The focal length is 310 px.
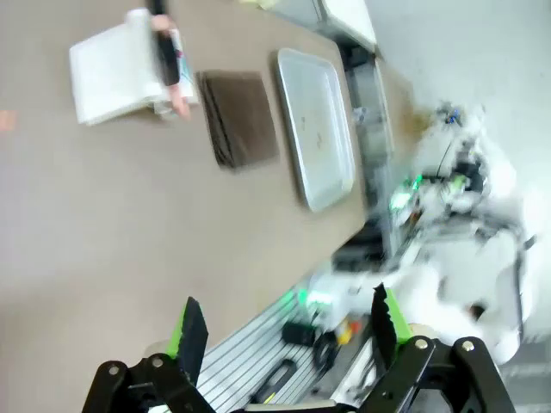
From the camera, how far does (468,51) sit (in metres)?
2.47

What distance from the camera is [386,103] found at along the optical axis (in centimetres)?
190.7

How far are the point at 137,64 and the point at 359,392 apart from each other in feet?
3.93

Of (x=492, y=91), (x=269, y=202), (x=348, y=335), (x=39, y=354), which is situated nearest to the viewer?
(x=39, y=354)

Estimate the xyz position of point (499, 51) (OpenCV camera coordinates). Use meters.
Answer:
(2.241, -1.764, 2.275)

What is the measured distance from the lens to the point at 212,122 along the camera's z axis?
472 mm

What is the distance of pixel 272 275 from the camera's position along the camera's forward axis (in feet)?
1.96

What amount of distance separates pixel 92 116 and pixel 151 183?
122mm

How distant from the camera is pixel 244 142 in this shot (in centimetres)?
53.2

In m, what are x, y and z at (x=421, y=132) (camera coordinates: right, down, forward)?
(1.363, -0.876, 2.739)

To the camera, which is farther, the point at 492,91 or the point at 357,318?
the point at 492,91

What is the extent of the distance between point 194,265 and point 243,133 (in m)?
0.24

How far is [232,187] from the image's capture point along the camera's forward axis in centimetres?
51.4

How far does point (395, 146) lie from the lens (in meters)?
2.03

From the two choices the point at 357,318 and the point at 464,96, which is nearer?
the point at 357,318

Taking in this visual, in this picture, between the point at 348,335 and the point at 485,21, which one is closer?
the point at 348,335

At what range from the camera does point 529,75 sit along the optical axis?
2.17 m

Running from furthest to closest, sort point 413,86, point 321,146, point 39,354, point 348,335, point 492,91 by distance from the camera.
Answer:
1. point 413,86
2. point 492,91
3. point 348,335
4. point 321,146
5. point 39,354

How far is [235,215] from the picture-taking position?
0.52 meters

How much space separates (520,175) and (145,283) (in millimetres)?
3472

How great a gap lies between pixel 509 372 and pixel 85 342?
377.2 cm

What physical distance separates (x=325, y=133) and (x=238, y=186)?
15.49 inches

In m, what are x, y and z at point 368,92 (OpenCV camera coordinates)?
(1.031, -1.556, 3.395)
